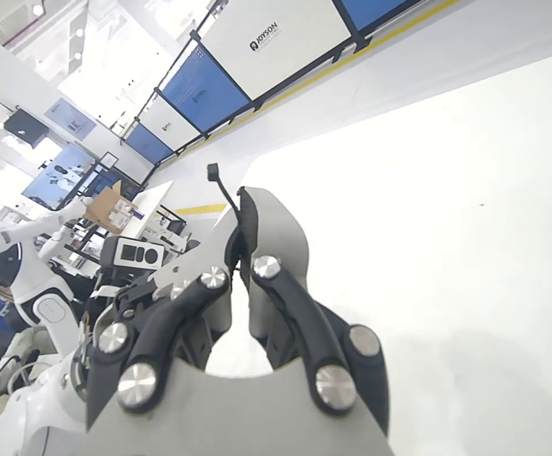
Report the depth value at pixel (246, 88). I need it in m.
2.766
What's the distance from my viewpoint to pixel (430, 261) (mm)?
300
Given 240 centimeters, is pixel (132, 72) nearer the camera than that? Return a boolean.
False
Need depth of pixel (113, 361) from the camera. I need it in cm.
6.6
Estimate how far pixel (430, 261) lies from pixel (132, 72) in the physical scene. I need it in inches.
221.4
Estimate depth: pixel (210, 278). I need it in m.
0.086
